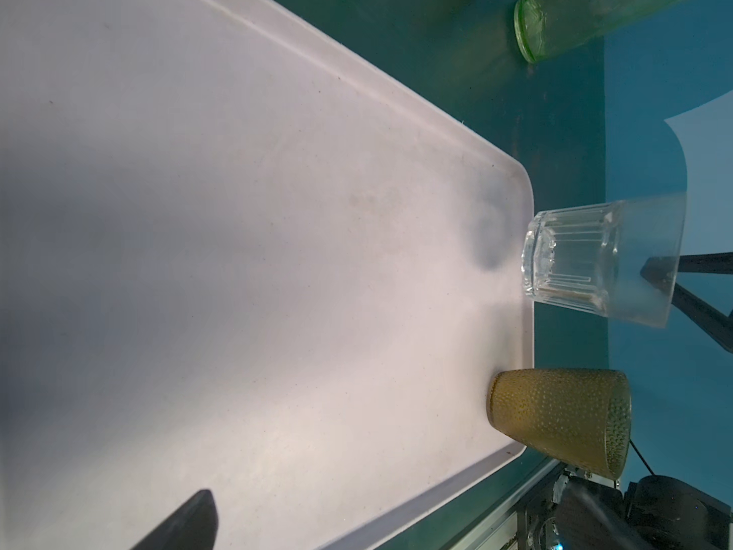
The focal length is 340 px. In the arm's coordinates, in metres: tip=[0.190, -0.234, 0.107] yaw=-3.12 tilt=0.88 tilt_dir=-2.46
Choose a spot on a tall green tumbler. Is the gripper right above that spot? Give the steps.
Tall green tumbler: pixel (577, 6)
Where the gripper would land: (249, 424)
Offset right in the image: about 0.279 m
Offset up in the image: about 0.317 m
Image right, in the arm's axes = (cos(yaw), sin(yaw)) = (cos(-3.12), sin(-3.12)) = (-1.000, -0.022)
Image up, in the arm's axes = (-sin(yaw), cos(yaw)) = (0.022, -1.000)
Move = offset right * image right + offset up * image up = 0.279 * (-1.000, -0.022) + 0.317 * (0.022, -1.000) = (-0.272, -0.323) m
New position = tip + move = (0.190, -0.234) + (-0.272, -0.323) = (-0.082, -0.557) m
Distance to move = sqrt((-0.272)^2 + (-0.323)^2) = 0.422 m
Lined up (within 0.02 m)? 0.422 >= 0.02, so no
